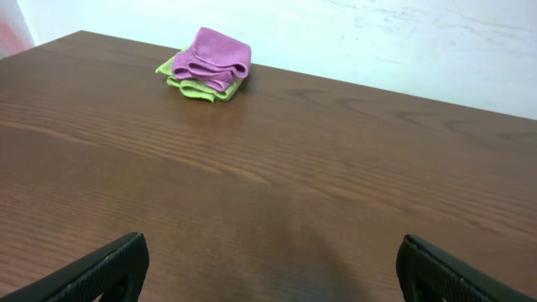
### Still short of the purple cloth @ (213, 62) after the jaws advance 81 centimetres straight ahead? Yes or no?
No.

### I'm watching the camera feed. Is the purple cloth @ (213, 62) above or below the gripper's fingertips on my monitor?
The purple cloth @ (213, 62) appears above the gripper's fingertips in the photo.

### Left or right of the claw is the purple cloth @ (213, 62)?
Left, that's it.

